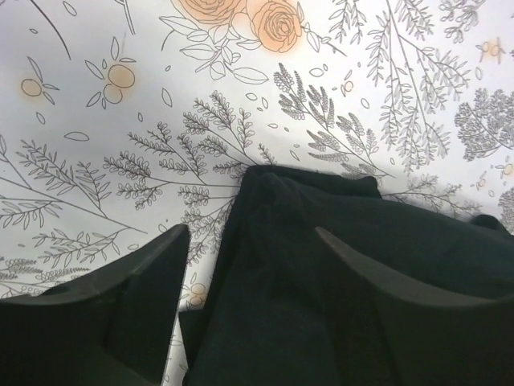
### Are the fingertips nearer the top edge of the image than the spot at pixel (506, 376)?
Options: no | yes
yes

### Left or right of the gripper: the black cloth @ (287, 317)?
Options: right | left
right

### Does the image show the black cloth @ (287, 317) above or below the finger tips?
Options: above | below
below

